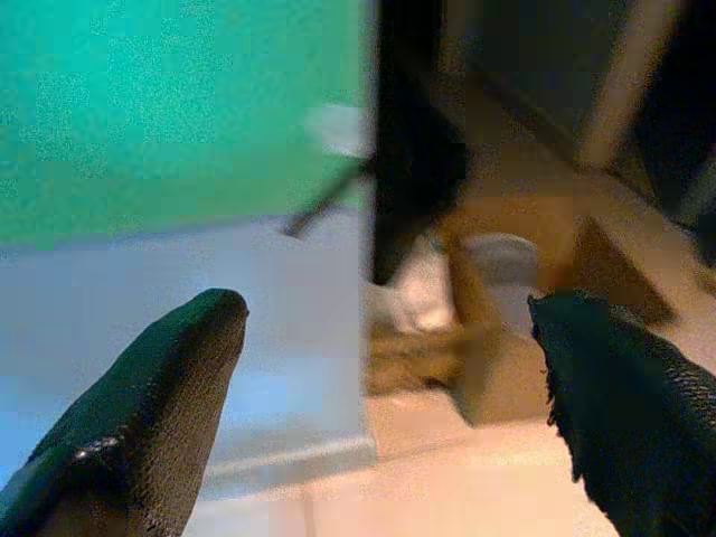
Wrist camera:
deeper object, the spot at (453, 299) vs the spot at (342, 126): spot at (453, 299)
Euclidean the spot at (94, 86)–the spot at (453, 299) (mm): 705
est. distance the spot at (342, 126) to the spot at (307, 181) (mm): 61
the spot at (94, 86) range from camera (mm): 330
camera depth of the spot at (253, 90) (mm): 353
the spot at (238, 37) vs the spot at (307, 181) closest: spot at (238, 37)
